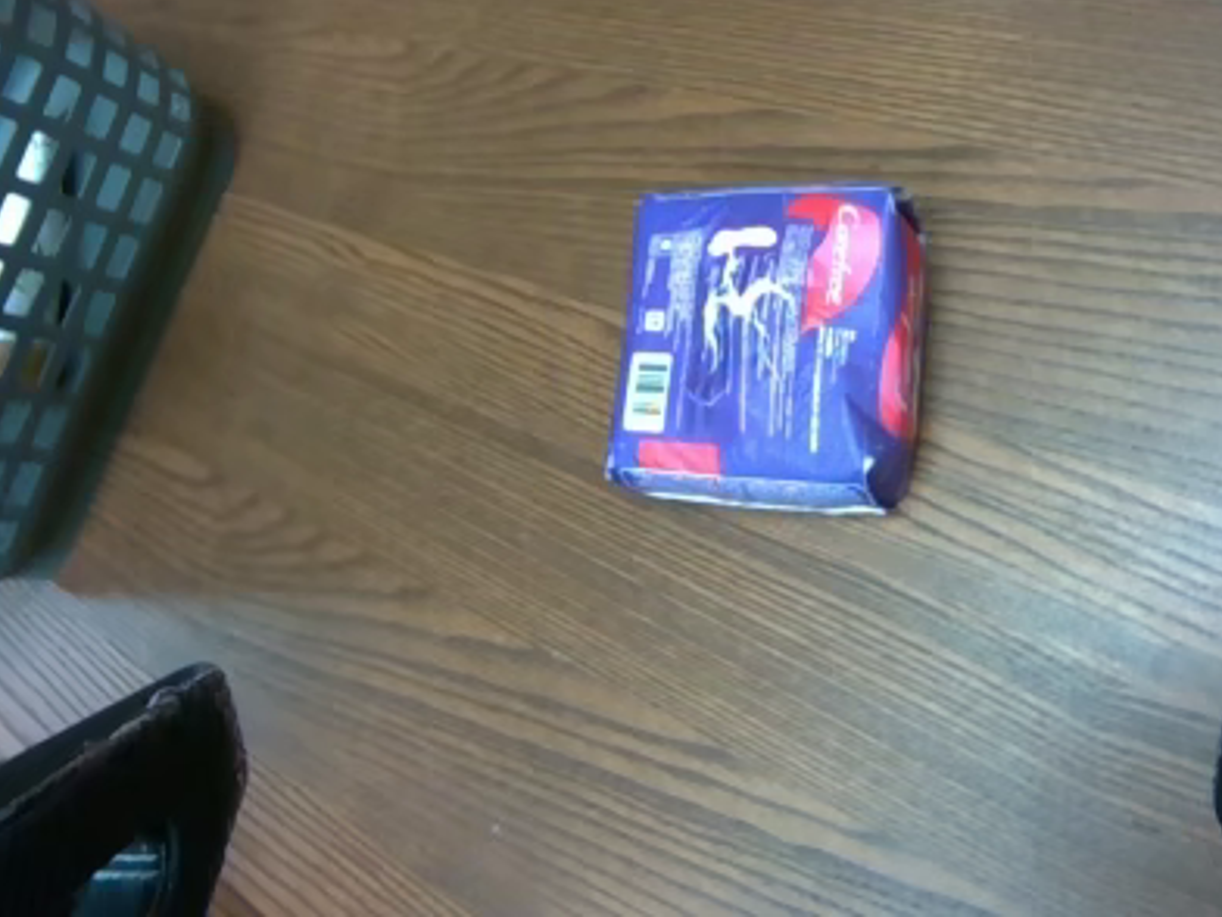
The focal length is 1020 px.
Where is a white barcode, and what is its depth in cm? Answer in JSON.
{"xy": [646, 403], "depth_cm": 42.3}
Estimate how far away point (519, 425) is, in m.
0.52
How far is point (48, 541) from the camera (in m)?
0.62
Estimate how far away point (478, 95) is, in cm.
58.7
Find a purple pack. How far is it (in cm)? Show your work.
Pixel: (777, 272)
Edge pixels: (757, 506), (778, 189)
Size in the image = sqrt((778 - 757)^2 + (506 - 189)^2) = 318 px
Real size ≈ 13.0 cm
Distance = focal length * real size / size in the image = 1020 * 13.0 / 318 = 41.7 cm
